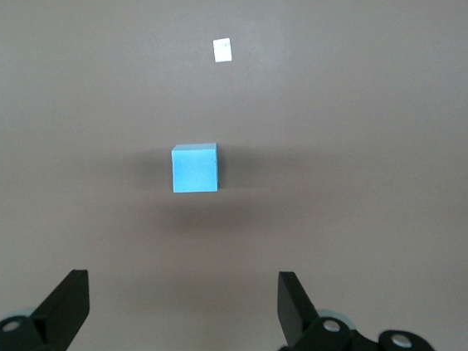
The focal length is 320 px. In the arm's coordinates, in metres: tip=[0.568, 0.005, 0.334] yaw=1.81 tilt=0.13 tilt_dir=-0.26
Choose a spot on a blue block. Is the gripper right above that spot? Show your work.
Blue block: pixel (194, 160)
Where the gripper would land: (209, 161)
Offset right in the picture ~ -0.020 m
Offset up in the picture ~ 0.002 m
Picture right, in the arm's axes = (cos(yaw), sin(yaw)) = (cos(1.81), sin(1.81)) = (-0.237, 0.972)
Picture up, in the arm's axes = (-sin(yaw), cos(yaw)) = (-0.972, -0.237)
Move = offset right * picture right + offset up * picture up = -0.020 * (-0.237, 0.972) + 0.002 * (-0.972, -0.237) = (0.003, -0.020) m
Goal = tip + move = (0.568, 0.005) + (0.003, -0.020) = (0.571, -0.015) m
Distance to move = sqrt(0.003**2 + (-0.020)**2) = 0.02022 m
Lined up (within 0.02 m)? 0.02022 >= 0.02, so no
